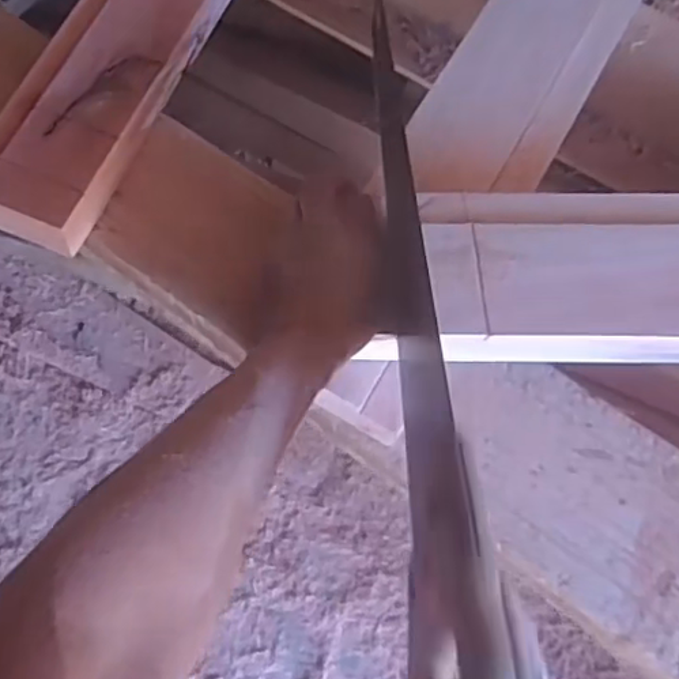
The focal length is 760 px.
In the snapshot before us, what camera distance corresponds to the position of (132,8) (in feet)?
2.048

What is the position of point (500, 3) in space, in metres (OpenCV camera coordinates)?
(0.139, -0.305, 0.686)

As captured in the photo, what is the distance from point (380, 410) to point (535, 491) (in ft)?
0.422

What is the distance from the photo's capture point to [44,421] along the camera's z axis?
3.940 feet

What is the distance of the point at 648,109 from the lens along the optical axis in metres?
0.772

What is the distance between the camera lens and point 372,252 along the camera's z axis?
48.7cm

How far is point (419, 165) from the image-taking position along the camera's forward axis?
1.987 ft

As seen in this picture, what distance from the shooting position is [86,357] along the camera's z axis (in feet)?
4.002

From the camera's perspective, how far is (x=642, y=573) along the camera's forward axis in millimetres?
575

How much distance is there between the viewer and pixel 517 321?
20.39 inches

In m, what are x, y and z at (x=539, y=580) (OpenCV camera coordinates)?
(0.127, 0.157, 0.566)

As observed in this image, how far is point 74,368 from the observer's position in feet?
3.989

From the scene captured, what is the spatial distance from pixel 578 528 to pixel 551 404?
0.286 feet

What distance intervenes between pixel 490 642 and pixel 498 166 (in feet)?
1.265

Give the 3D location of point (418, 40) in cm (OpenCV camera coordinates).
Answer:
(8.2, -33.4, 83.3)
